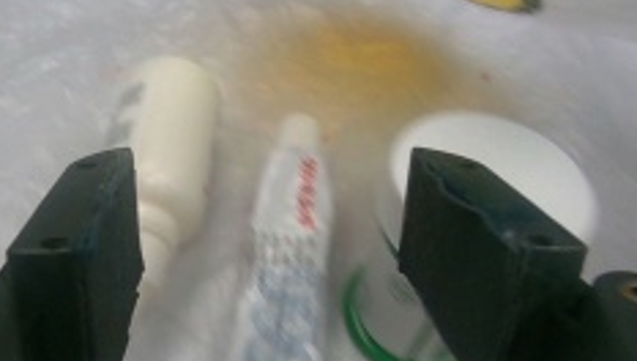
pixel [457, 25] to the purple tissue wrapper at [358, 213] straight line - no purple tissue wrapper in view
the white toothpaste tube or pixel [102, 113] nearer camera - the white toothpaste tube
